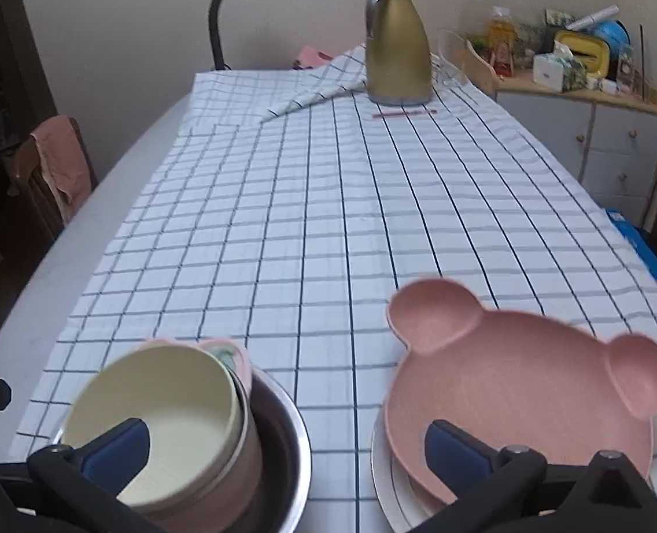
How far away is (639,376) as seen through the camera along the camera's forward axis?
250 mm

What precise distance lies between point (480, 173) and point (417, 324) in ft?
1.201

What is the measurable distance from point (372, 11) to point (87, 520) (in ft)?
2.803

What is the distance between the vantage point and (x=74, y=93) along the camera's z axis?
3.715 feet

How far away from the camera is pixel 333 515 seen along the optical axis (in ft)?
0.800

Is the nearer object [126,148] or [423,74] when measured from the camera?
[423,74]

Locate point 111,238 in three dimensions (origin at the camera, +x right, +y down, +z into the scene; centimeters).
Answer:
(-29.2, -4.5, 53.3)

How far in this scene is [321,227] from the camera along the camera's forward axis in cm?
50.2

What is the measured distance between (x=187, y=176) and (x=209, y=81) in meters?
0.393

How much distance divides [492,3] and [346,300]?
1037 mm

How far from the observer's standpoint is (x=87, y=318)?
1.348 feet

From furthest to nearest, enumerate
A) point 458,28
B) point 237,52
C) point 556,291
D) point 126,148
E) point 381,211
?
point 126,148, point 237,52, point 458,28, point 381,211, point 556,291

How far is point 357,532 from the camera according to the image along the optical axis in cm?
23.4

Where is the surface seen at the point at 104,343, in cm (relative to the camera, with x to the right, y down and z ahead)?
(-22.0, 7.2, 37.9)

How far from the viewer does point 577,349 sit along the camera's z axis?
27.3cm

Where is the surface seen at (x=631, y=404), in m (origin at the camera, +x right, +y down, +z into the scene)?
(0.222, 0.089, 0.241)

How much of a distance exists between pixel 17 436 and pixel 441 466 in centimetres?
37.4

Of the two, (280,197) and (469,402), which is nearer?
(469,402)

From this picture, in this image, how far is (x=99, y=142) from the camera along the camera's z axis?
1.242 metres

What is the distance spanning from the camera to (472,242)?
18.18 inches

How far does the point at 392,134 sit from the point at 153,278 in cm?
46.8

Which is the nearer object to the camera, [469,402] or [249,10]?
[469,402]

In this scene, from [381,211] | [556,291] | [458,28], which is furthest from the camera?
[458,28]
